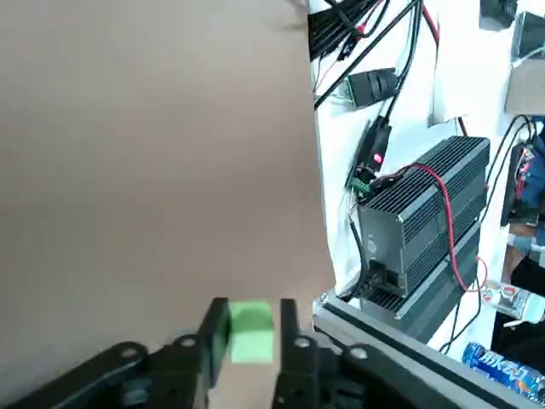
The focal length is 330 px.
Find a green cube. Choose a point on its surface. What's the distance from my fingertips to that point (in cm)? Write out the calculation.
Where the fingertips would meet: at (256, 316), depth ≈ 15.6 cm
Green cube: at (251, 336), depth ≈ 13.6 cm
Forward = object depth − fingertip depth = 13.6 − 15.6 = -2.0 cm
Right of the fingertips ≈ -0.1 cm
Down from the fingertips ≈ 0.2 cm
Distance = √(forward² + right² + down²) = √((-2.0)² + (-0.1)² + 0.2²) = 2.0 cm
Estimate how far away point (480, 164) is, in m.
0.47
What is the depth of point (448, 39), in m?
0.44
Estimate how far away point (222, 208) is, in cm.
26.6
